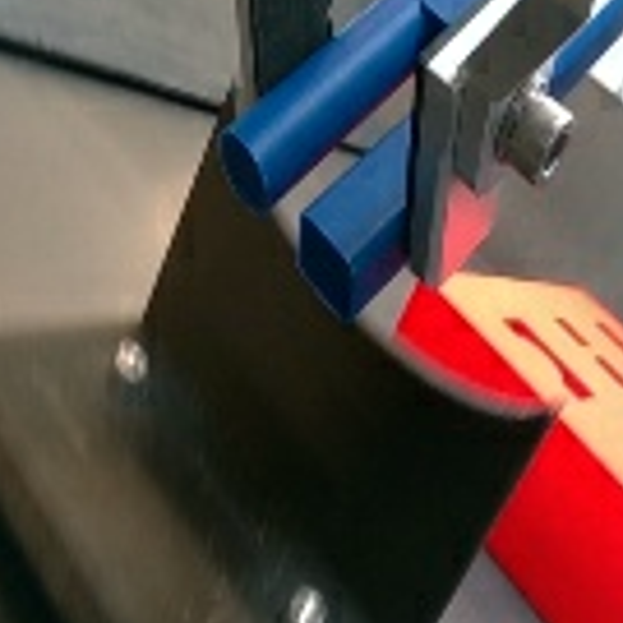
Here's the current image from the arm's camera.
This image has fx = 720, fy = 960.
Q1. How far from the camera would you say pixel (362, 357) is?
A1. Close to 197 mm.

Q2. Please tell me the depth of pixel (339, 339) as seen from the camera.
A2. Estimated at 201 mm.

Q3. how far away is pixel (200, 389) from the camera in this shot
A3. Looks like 229 mm.

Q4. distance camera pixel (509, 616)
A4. Maybe 253 mm.

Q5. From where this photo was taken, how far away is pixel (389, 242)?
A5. Roughly 135 mm.

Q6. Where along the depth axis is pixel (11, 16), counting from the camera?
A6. Estimated at 351 mm.

